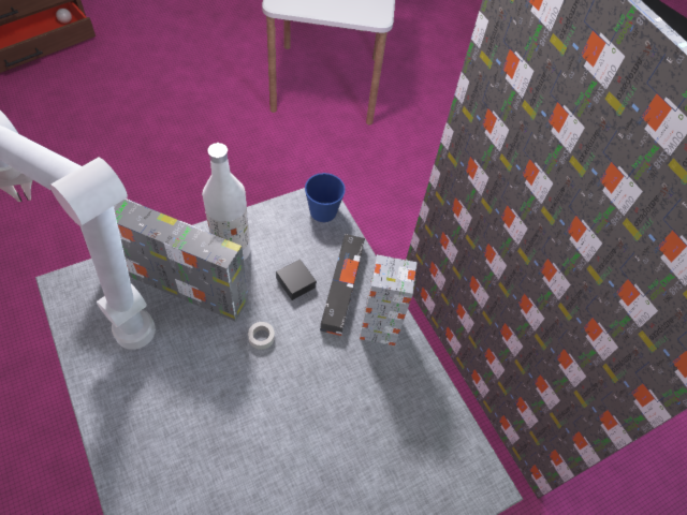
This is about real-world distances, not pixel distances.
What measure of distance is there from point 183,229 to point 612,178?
73.7 cm

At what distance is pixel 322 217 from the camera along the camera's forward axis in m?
1.313

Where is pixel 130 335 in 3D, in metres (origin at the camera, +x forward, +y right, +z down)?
(1.127, -0.385, 0.141)

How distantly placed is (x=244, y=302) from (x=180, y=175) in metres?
1.154

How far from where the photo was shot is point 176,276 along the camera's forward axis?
1135mm

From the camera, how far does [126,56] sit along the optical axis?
2522 millimetres

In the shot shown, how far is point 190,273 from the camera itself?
109.9 centimetres

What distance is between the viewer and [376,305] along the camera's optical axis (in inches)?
42.04

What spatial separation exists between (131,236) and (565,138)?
78.8 cm

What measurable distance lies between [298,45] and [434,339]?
4.739ft

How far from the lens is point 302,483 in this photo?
104.2 centimetres

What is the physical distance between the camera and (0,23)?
2.382m

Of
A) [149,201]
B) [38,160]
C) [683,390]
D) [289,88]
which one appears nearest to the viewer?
[38,160]

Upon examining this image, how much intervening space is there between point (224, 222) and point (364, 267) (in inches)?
12.21

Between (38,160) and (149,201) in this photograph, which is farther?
(149,201)

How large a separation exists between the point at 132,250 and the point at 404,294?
497 mm

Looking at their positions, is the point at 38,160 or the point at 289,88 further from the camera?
the point at 289,88

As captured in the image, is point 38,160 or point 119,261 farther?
point 119,261

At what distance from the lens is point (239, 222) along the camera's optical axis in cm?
115.7

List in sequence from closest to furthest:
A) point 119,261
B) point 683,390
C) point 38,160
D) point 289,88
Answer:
point 38,160 < point 119,261 < point 683,390 < point 289,88

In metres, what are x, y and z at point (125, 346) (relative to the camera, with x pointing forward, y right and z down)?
(1.136, -0.398, 0.161)

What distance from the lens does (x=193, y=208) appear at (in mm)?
2143

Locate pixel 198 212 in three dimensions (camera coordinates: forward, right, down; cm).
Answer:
(213.5, -50.0, -15.3)
